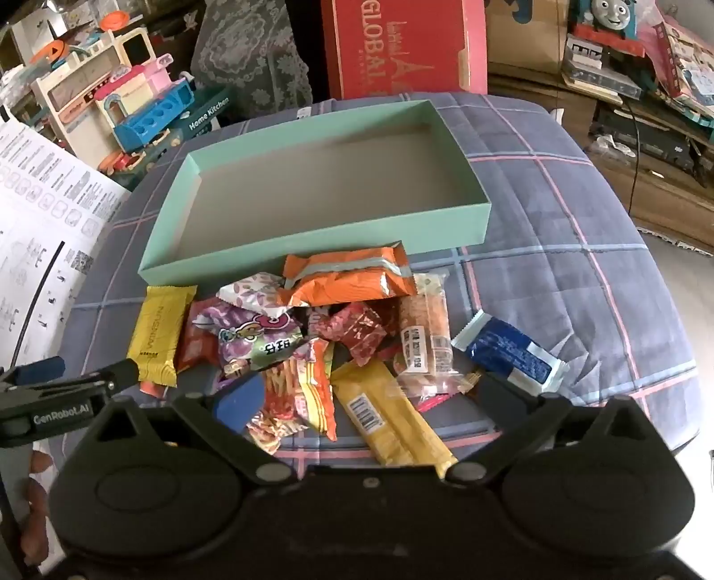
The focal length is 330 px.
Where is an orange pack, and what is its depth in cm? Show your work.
Location: (328, 279)
Edges: (285, 282), (410, 268)
Size in the image = √((410 − 285)² + (282 − 268)²) = 126 px
Actual size ≈ 11.1 cm
Depth = focal length × actual size ÷ size in the image = 330 × 11.1 ÷ 126 = 29.1 cm
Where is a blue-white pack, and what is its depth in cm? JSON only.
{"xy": [491, 343], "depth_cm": 25.8}
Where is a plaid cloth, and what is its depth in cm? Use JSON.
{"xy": [563, 267], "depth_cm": 30.7}
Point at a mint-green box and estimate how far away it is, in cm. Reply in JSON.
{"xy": [373, 176], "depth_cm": 41.1}
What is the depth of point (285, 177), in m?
0.434
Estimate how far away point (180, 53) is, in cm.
85.3
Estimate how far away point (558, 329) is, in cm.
27.2
